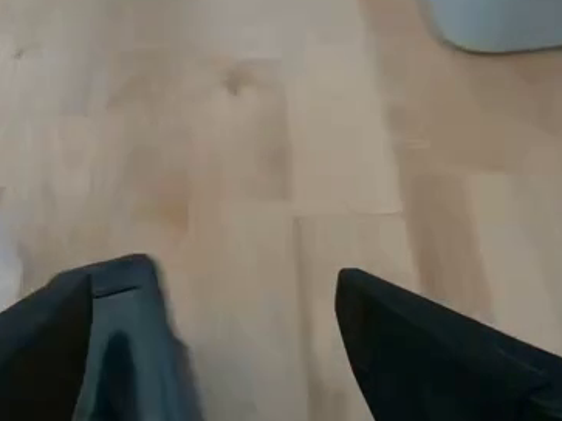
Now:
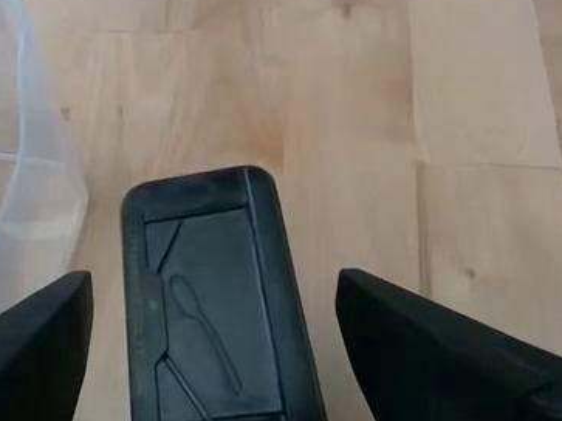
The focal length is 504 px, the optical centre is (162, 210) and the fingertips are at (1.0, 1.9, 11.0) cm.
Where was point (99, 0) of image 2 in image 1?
[24, 85]
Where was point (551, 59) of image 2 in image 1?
[392, 124]
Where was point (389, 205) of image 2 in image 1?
[274, 254]
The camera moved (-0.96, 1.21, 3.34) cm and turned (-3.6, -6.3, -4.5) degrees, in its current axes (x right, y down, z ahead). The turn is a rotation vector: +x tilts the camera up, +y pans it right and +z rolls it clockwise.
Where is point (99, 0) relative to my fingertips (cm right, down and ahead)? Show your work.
Match in image 1: (24, 85)
Lens distortion: small
With the camera's turn undone = (24, 85) rotated by (3.6, 6.3, 4.5) degrees = (91, 46)
Parallax in y = 46 - 0 = 46 px
Pixels from centre = 46 - 210 = -164 px
Depth = (focal length * move down - pixels from centre * move ahead) / parallax = (504 * 1.21 - (-164) * 3.34) / 46 = (609.84 - (-547.76)) / 46 = 1157.6 / 46 = 25.2 cm
Right of the camera = (x - centre x) * depth / focal length = (99 - 162) * 25.2 / 504 = -3.1 cm
Down from the camera = (y - centre y) * depth / focal length = (0 - 210) * 25.2 / 504 = -10.5 cm
Offset = (right, down, depth) - fingertips = (-3.1, -10.5, 25.2) - (1.0, 1.9, 11.0) = (-4.1, -12.4, 14.2) cm
Would the fingertips close on that exact spot? no
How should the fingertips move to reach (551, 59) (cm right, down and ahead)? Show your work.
Match in image 1: (392, 124)
Lens distortion: small
With the camera's turn undone = (392, 124) rotated by (3.6, 6.3, 4.5) degrees = (474, 107)
Parallax in x = 474 - 551 = -77 px
Pixels from centre = 474 - 162 = 312 px
Depth = (focal length * move right - pixels from centre * move ahead) / parallax = (504 * (-0.96) - 312 * 3.34) / (-77) = (-483.84 - 1042.08) / (-77) = -1525.92 / (-77) = 19.8 cm
Right of the camera ≈ 15.6 cm
Down from the camera ≈ -6.0 cm
Offset = (right, down, depth) - fingertips = (15.6, -6.0, 19.8) - (1.0, 1.9, 11.0) = (14.6, -7.9, 8.8) cm
Would the fingertips close on that exact spot? no
